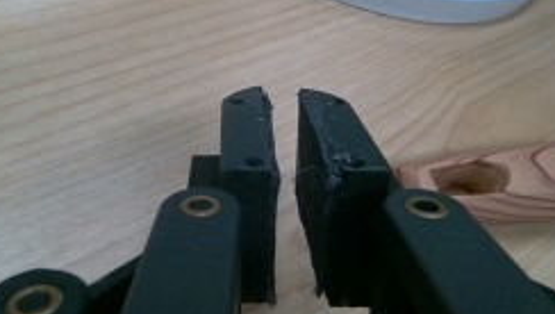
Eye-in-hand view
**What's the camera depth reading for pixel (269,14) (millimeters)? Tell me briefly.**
That's 149 millimeters.

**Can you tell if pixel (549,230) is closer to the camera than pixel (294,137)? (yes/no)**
no

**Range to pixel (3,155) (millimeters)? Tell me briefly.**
Maybe 100 millimeters.

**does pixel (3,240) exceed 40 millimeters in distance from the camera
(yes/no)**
yes

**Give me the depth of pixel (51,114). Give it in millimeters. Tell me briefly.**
Approximately 108 millimeters.

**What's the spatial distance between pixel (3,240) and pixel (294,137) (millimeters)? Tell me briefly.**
The distance is about 71 millimeters.

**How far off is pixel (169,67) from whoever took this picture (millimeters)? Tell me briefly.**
It's about 127 millimeters away.

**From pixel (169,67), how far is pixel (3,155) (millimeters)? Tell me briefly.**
About 46 millimeters.

